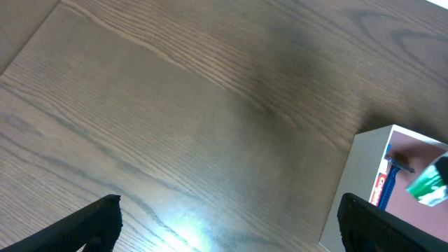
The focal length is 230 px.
How far sideways must you move the gripper to be aligned with the green-white packet? No need to be exact. -> 25 centimeters to the right
How far away does the green-white packet sit from the point where this was shot? No need to be exact. -> 28 centimeters
